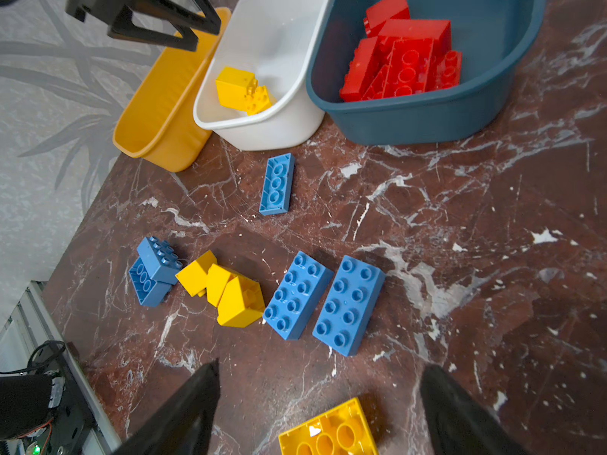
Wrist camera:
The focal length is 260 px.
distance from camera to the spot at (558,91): 183 mm
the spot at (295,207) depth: 274 mm
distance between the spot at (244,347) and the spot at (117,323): 229 mm
